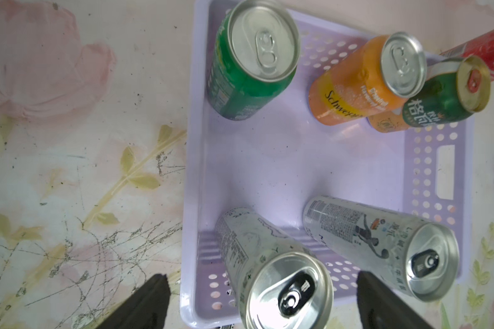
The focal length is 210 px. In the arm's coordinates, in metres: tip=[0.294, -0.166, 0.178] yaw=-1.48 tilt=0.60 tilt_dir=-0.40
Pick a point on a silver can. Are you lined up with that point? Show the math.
Silver can: at (291, 302)
Going straight down, the gripper lands at: (245, 258)
Error right in the picture ≈ 0.022 m
Error up in the picture ≈ -0.019 m
Picture right, in the arm's axes = (cos(yaw), sin(yaw)) = (cos(-1.48), sin(-1.48)) = (0.091, -0.996)
Picture up, in the arm's axes = (-sin(yaw), cos(yaw)) = (0.996, 0.091)
Move = error right × picture right + error up × picture up = 0.022 × (0.091, -0.996) + (-0.019) × (0.996, 0.091) = (-0.017, -0.024) m
Goal = tip + move = (0.294, -0.166) + (-0.017, -0.024) = (0.277, -0.190) m
Distance to move = √((-0.017)² + (-0.024)²) = 0.029 m
Lined up (within 0.02 m)? 0.029 ≥ 0.02, so no
